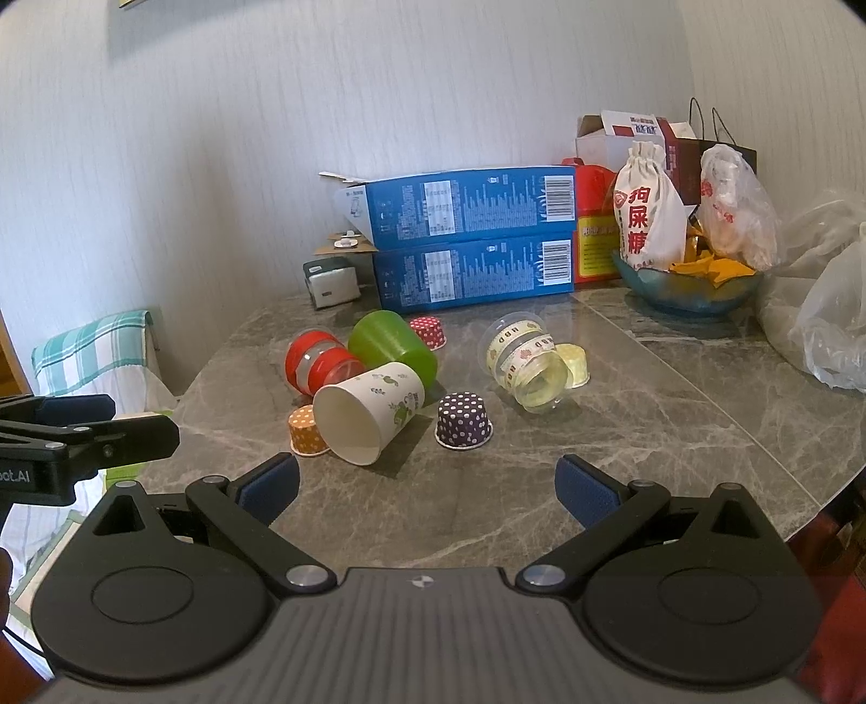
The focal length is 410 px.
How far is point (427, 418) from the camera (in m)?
0.368
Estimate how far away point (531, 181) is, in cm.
53.3
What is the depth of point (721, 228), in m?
0.409
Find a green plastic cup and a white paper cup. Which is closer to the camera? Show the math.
Green plastic cup: pixel (383, 338), depth: about 39.0 cm
White paper cup: pixel (359, 414), depth: about 29.7 cm
Comparison: 29.7 < 39.0
Answer: white paper cup
